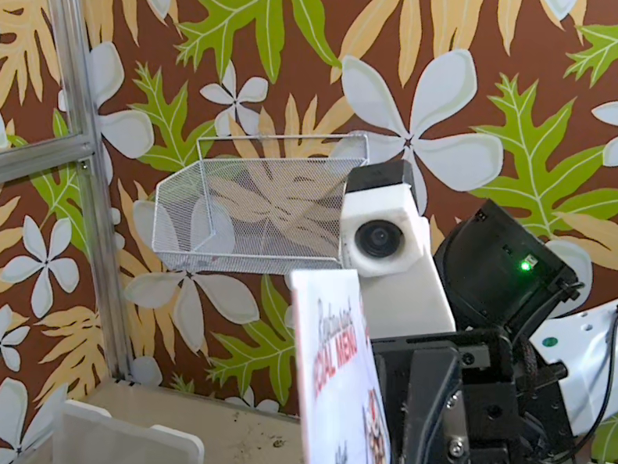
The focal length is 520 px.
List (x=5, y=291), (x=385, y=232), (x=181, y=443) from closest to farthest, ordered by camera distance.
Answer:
1. (x=385, y=232)
2. (x=181, y=443)
3. (x=5, y=291)

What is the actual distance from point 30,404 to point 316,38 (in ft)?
2.148

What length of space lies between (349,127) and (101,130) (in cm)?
40.9

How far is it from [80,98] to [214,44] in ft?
0.787

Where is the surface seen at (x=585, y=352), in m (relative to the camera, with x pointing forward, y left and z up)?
(0.334, -0.180, -0.074)

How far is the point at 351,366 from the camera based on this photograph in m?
0.121

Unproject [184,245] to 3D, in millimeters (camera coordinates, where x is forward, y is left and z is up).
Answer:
(779, 184, -22)

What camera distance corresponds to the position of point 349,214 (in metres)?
0.228

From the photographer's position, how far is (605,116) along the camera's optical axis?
61.0cm

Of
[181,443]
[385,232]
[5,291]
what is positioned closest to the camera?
[385,232]

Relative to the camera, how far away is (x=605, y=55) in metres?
0.593

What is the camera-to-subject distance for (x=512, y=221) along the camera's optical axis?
1.037ft

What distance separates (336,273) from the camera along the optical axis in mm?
116

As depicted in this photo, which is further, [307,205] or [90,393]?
[90,393]

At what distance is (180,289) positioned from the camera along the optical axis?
0.901 meters

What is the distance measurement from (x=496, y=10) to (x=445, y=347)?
19.47 inches

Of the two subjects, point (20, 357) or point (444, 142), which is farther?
point (20, 357)

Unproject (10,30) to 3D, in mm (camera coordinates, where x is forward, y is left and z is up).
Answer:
(718, 392, 243)

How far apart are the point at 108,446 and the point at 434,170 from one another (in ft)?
1.602

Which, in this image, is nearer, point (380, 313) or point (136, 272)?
point (380, 313)

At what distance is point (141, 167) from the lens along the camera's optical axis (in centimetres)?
84.9

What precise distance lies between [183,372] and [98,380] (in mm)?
152

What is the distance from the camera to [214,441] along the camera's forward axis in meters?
0.779
